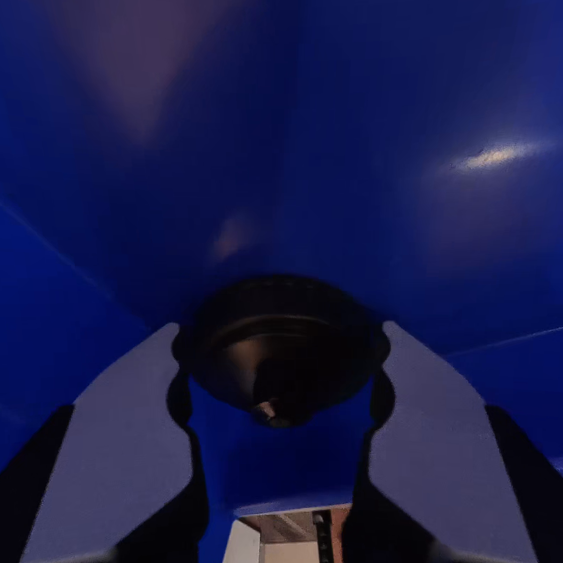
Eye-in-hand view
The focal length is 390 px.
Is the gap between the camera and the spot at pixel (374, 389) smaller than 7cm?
No
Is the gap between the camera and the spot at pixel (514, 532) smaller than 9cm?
Yes
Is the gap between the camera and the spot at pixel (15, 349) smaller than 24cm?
Yes
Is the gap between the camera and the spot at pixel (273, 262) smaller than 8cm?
No
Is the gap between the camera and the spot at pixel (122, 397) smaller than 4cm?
No
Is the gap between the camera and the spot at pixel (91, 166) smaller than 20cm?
Yes
